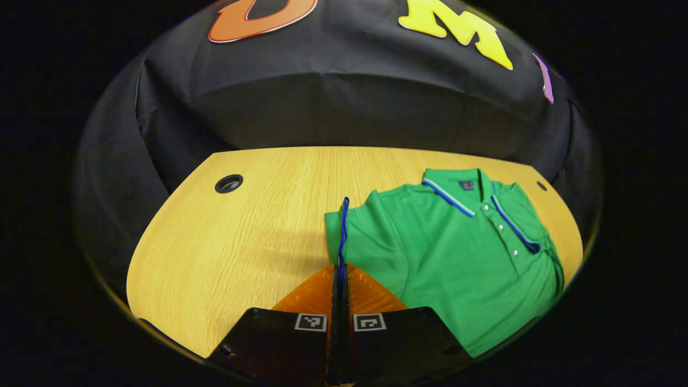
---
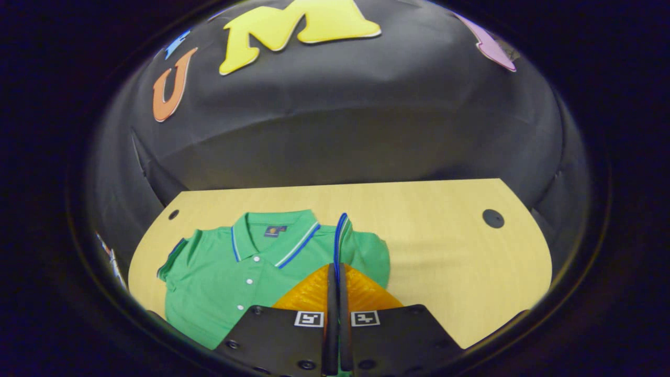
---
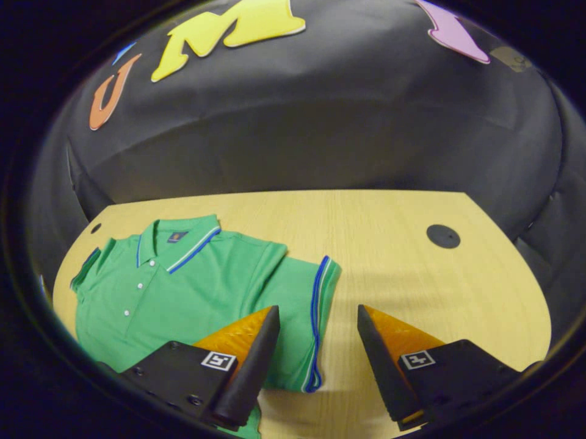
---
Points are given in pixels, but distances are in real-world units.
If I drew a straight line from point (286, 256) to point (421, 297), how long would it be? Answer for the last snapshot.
15.8 cm

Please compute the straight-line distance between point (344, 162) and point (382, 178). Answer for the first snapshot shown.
My estimate is 7.8 cm.

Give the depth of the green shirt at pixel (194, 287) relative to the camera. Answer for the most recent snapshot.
The camera is 18.7 cm from the green shirt at pixel (194, 287).

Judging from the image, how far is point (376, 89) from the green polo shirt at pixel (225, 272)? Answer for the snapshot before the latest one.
approx 42.1 cm

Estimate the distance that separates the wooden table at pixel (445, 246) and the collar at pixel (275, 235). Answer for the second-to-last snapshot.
About 27.7 cm apart.

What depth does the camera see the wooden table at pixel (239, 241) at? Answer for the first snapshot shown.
The depth is 16.4 cm.

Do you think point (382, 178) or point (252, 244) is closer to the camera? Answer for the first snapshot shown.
That would be point (252, 244).

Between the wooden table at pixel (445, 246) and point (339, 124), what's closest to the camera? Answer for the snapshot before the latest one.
the wooden table at pixel (445, 246)

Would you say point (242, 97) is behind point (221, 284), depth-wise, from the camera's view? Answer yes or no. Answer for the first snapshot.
yes

